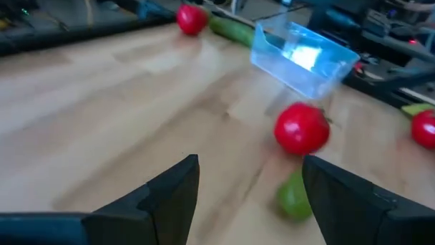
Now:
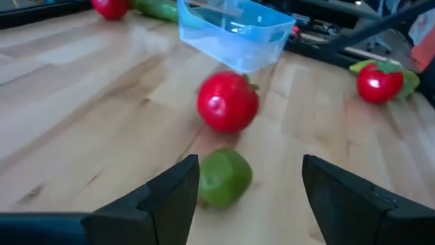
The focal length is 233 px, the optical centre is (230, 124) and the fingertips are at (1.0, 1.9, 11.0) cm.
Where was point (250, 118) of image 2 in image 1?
[321, 147]
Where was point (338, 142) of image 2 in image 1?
[392, 180]
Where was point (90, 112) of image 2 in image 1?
[183, 120]
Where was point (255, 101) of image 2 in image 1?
[327, 132]
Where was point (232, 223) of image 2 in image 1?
[303, 234]
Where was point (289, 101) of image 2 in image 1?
[346, 134]
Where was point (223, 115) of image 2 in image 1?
[300, 141]
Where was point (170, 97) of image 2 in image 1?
[245, 115]
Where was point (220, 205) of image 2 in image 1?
[298, 218]
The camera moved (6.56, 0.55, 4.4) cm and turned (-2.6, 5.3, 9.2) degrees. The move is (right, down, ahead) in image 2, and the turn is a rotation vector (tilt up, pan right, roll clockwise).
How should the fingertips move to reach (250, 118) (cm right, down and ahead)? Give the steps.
In image 1: (321, 147)
Lens distortion: small
Corrected for the turn = (321, 147) rotated by (2.6, -5.3, -9.2) degrees = (298, 123)
Disparity in x = 298 − 250 = 48 px
Pixels from centre = 298 − 230 = 68 px
Depth = (focal length × move right − pixels from centre × move ahead) / disparity = (233 × 6.56 − 68 × 4.4) / 48 = (1528.48 − 299.2) / 48 = 1229.28 / 48 = 25.6 cm
Right of the camera = (x − centre x) × depth / focal length = (250 − 230) × 25.6 / 233 = 2.2 cm
Down from the camera = (y − centre y) × depth / focal length = (118 − 124) × 25.6 / 233 = -0.7 cm
Offset = (right, down, depth) − fingertips = (2.2, -0.7, 25.6) − (1.0, 1.9, 11.0) = (1.2, -2.6, 14.6) cm
Is that point where the fingertips would close? no
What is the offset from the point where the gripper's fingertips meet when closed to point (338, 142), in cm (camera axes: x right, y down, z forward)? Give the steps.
In image 1: (392, 180)
Lens distortion: small, but the shift is too small to rely on once the turn is undone
Depth ≈ 30.0 cm
Right of the camera = (x − centre x) × depth / focal length = (338 − 230) × 30.0 / 233 = 13.9 cm
Down from the camera = (y − centre y) × depth / focal length = (142 − 124) × 30.0 / 233 = 2.3 cm
Offset = (right, down, depth) − fingertips = (13.9, 2.3, 30.0) − (1.0, 1.9, 11.0) = (12.9, 0.4, 19.0) cm
Is that point where the fingertips would close? no
